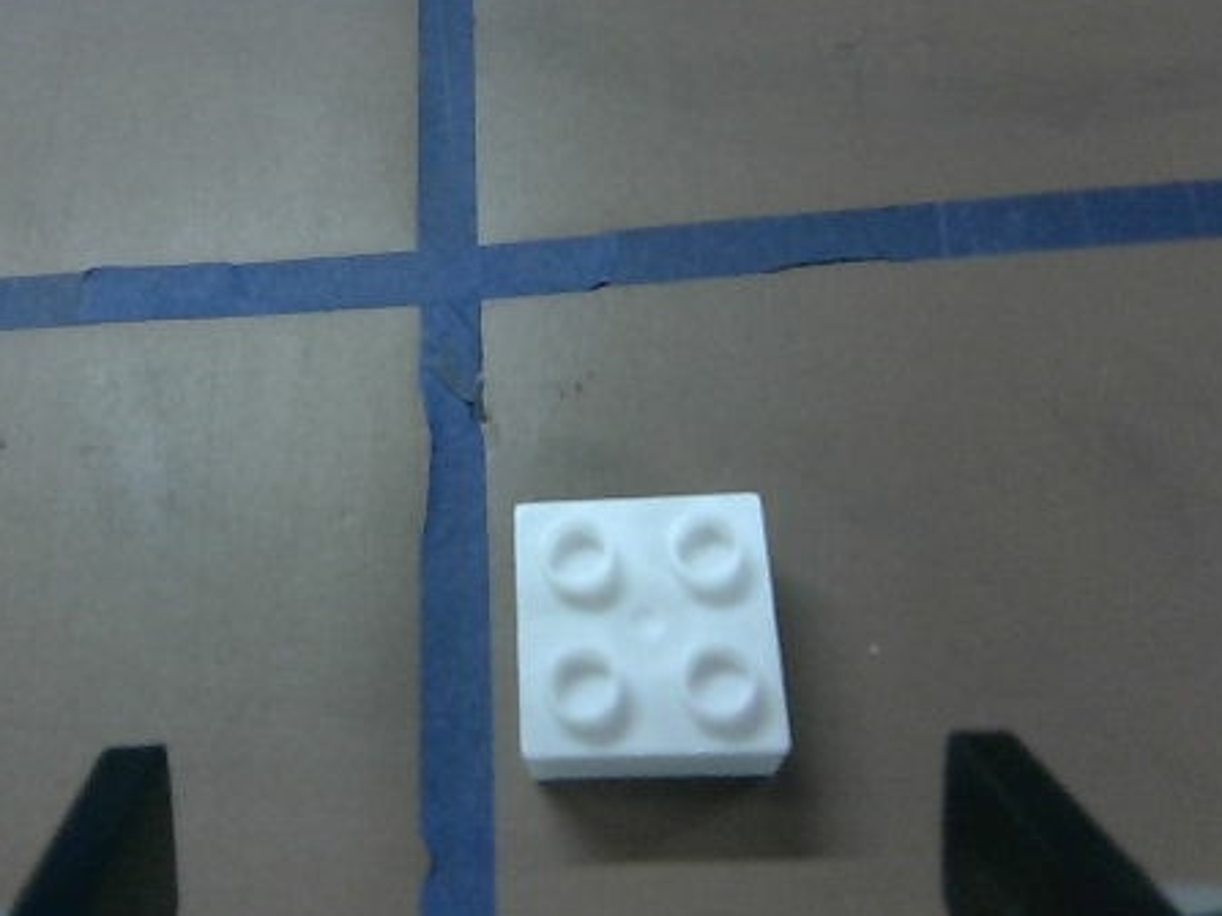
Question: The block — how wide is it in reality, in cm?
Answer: Close to 3.1 centimetres.

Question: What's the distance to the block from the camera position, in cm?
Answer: It's roughly 15.7 centimetres from the lens.

